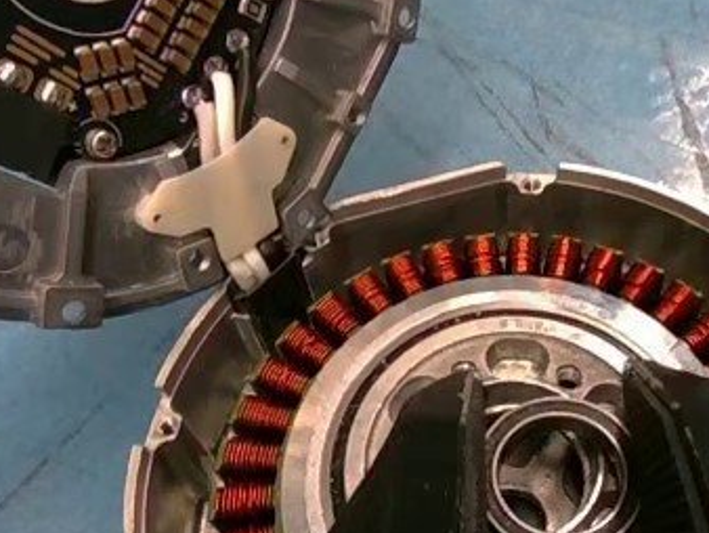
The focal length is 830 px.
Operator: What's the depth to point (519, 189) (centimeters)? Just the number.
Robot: 12.5
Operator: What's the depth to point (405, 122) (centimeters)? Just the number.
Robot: 18.2
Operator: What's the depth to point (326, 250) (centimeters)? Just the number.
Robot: 12.6
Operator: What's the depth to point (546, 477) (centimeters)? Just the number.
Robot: 9.9
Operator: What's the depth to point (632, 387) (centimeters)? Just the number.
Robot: 9.5
